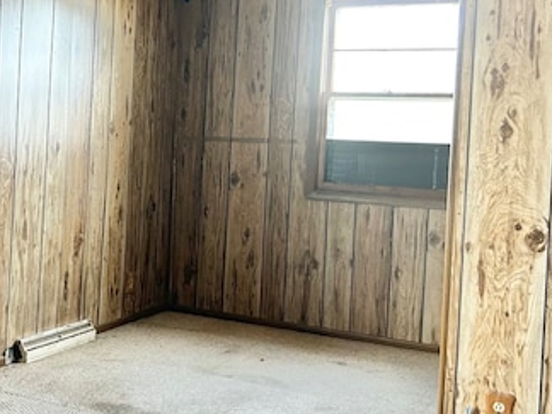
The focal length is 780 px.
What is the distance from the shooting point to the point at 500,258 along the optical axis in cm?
291

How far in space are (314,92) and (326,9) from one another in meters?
0.57

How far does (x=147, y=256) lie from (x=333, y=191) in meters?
1.37

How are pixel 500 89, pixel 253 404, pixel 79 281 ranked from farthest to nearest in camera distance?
pixel 79 281 → pixel 253 404 → pixel 500 89

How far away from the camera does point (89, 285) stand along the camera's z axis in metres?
4.82

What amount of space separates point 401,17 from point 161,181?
1991 mm

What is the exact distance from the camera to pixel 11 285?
4110 mm

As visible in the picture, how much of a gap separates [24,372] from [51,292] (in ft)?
1.90

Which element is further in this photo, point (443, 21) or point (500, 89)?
point (443, 21)

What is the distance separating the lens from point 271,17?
17.6 ft

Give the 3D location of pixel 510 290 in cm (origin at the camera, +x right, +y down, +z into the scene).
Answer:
(82, 29, 291)

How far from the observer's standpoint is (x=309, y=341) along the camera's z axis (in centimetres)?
512

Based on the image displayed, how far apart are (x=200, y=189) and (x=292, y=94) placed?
970 millimetres

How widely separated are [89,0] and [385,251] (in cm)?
245

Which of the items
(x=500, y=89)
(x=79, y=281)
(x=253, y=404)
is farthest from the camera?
(x=79, y=281)

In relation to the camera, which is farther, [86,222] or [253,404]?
[86,222]

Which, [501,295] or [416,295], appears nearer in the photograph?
[501,295]

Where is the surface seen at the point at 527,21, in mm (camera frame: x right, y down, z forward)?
(880, -658, 2831)

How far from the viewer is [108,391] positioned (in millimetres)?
3797

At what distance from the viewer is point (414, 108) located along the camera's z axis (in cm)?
512

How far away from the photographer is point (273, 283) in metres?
5.46

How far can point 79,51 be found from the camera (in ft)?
14.9

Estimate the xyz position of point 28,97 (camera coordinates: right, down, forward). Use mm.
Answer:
(-1349, -592, 4122)
